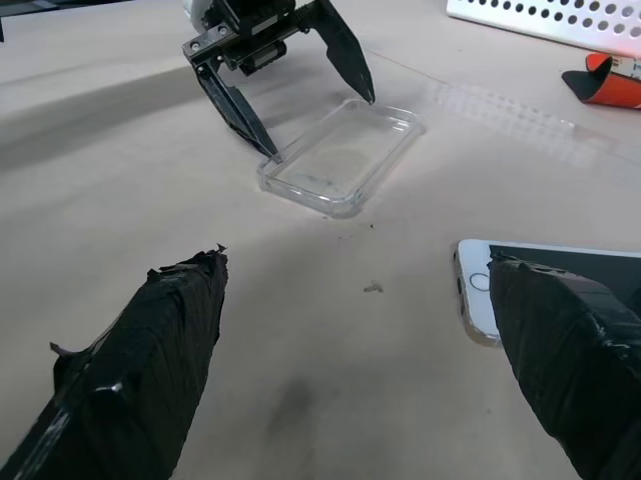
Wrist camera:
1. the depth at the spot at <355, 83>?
about 26.3 centimeters
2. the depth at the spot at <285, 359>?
about 14.1 centimeters
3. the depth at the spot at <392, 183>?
about 22.3 centimeters
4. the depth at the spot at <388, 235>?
about 19.3 centimeters
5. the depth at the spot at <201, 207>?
about 20.5 centimeters
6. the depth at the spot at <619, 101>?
about 28.9 centimeters
